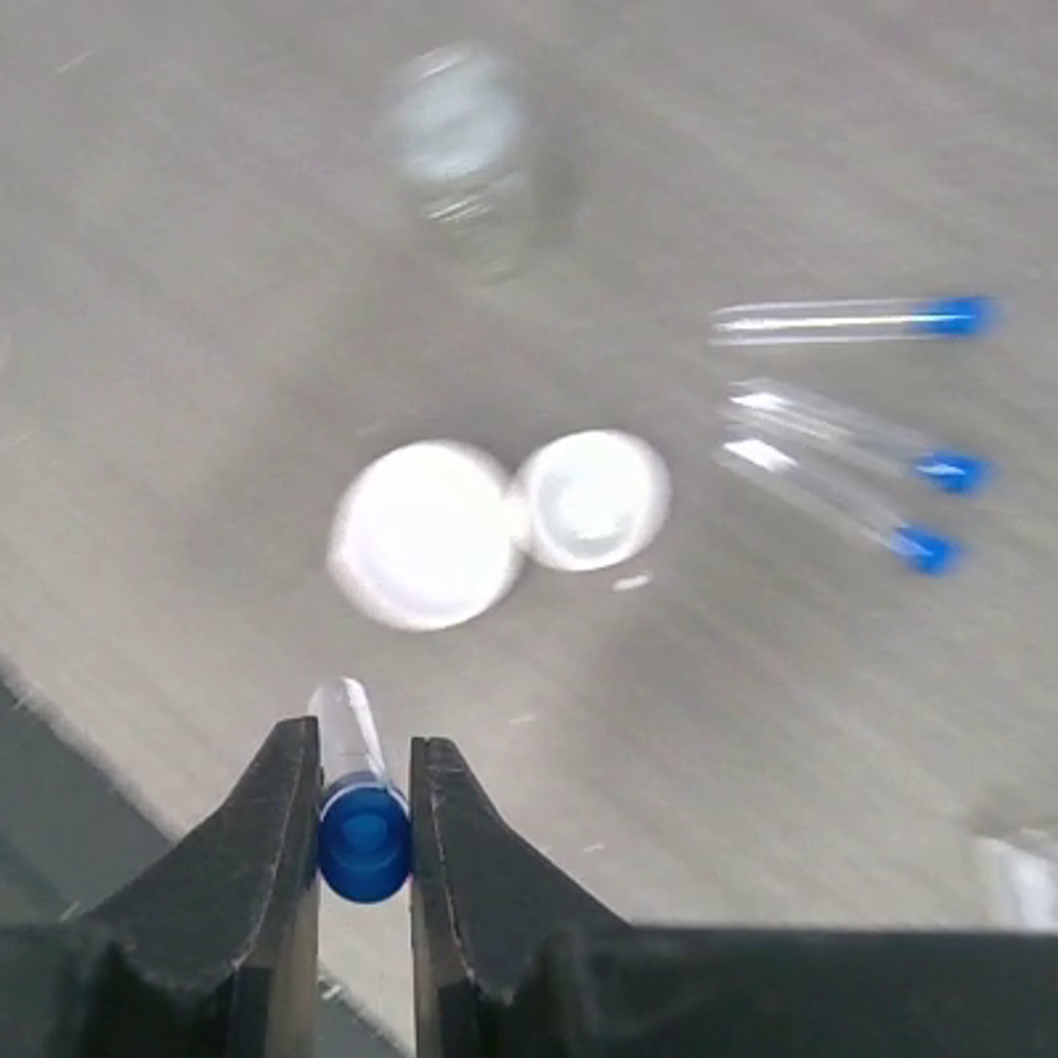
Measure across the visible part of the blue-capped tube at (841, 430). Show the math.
Physical size ~ 8.7 cm
Endpoints: (730, 397), (989, 474)
Apparent size = sqrt((989 - 730)**2 + (474 - 397)**2) = 270 px
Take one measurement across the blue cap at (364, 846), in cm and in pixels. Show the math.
Physical size ~ 1.5 cm
Endpoints: (364, 786), (364, 902)
Apparent size = 902 - 786 = 116 px
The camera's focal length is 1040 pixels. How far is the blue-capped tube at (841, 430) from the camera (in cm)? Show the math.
Depth = focal length * physical size / apparent size = 1040 * 8.7 / 270 = 33.5 cm
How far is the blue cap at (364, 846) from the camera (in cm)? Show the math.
Depth = focal length * physical size / apparent size = 1040 * 1.5 / 116 = 13.4 cm
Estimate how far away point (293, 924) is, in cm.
8.7
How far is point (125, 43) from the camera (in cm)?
42.1
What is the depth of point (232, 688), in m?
0.41
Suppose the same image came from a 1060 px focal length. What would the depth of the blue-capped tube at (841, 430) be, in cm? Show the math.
Depth = focal length * physical size / apparent size = 1060 * 8.7 / 270 = 34.2 cm
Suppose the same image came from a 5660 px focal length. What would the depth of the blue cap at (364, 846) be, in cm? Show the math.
Depth = focal length * physical size / apparent size = 5660 * 1.5 / 116 = 73.2 cm
